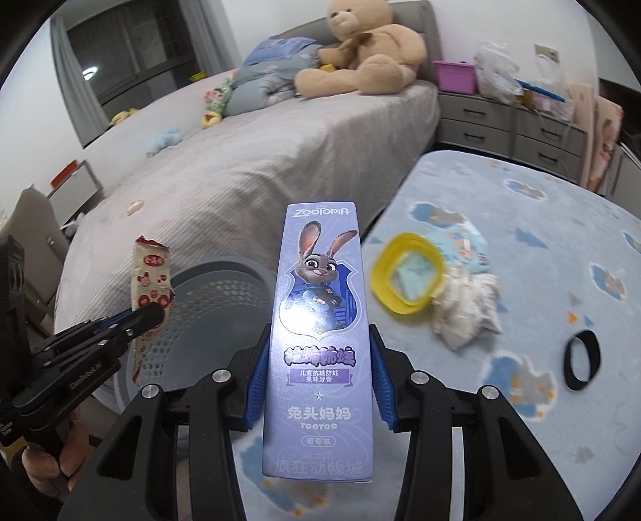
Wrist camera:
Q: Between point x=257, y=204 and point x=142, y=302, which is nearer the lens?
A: Point x=142, y=302
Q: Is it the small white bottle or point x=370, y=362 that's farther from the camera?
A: No small white bottle in view, so I can't say.
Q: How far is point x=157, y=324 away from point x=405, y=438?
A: 214 mm
